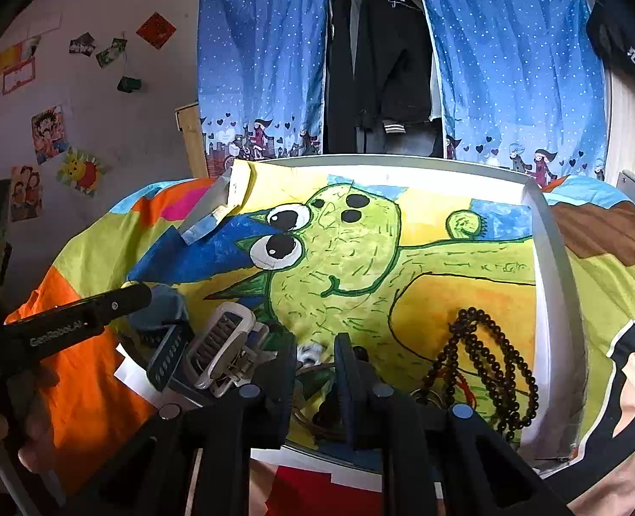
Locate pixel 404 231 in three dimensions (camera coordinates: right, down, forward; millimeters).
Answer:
(75, -23, 219)

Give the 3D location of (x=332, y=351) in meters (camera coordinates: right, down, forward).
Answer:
(0.010, 0.061, 0.166)

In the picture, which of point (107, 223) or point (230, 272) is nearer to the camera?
point (230, 272)

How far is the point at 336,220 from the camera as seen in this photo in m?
0.250

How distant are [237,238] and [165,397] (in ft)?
0.570

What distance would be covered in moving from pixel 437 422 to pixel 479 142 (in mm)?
882

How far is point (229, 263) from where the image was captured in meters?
0.246

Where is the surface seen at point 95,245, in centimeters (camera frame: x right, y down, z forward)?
(-40.7, -3.1, 35.6)

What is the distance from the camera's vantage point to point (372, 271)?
201 millimetres

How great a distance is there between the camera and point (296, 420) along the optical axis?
136 mm

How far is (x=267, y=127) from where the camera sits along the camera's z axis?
3.106 feet

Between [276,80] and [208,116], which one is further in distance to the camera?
[208,116]

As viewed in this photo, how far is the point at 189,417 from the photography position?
6.3 centimetres

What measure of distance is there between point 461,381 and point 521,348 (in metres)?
0.053

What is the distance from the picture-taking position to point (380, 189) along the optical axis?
262 millimetres

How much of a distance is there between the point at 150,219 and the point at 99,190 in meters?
1.653

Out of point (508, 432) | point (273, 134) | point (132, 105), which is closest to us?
point (508, 432)

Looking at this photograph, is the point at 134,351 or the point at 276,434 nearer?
the point at 276,434

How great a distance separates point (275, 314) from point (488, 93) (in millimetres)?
883

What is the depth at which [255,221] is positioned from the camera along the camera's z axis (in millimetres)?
279

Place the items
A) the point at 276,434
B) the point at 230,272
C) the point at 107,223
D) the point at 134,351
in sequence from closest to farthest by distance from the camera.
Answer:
the point at 276,434 → the point at 134,351 → the point at 230,272 → the point at 107,223

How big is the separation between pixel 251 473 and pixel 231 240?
22.1 cm

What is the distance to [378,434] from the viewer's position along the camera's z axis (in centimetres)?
6.1
